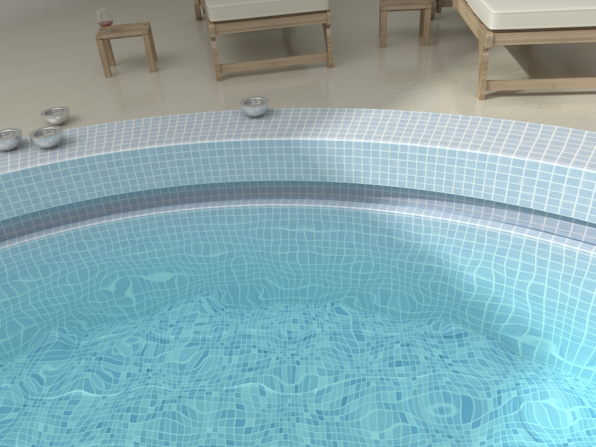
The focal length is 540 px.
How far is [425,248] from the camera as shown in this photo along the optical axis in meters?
2.13

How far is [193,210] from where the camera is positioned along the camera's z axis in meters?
2.48

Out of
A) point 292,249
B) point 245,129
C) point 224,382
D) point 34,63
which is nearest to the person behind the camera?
point 224,382

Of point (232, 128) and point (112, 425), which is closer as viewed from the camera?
point (112, 425)

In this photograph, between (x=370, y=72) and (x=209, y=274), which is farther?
(x=370, y=72)

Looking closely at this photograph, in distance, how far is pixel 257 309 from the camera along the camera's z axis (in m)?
1.89

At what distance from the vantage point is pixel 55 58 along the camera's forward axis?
3.88 m

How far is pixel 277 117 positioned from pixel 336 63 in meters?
1.09

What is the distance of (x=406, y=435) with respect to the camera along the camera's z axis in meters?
1.44

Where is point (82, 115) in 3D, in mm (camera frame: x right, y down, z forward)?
(-1155, -577, 2866)

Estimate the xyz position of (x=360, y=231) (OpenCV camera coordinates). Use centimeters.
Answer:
(26, 3, 225)

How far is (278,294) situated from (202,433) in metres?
0.60

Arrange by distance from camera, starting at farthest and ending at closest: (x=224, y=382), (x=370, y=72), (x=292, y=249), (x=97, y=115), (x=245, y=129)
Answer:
(x=370, y=72) → (x=97, y=115) → (x=245, y=129) → (x=292, y=249) → (x=224, y=382)

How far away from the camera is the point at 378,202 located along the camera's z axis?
2436mm

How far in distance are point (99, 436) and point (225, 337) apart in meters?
0.48

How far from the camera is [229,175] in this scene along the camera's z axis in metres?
2.39

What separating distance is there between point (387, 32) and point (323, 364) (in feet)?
9.76

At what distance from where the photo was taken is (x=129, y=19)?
15.9ft

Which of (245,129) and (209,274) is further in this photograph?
(245,129)

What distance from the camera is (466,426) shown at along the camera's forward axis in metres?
1.45

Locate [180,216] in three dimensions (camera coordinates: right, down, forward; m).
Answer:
(-0.54, -0.03, 2.44)

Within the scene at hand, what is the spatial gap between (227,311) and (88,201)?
1.00 metres

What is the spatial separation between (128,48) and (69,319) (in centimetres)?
271
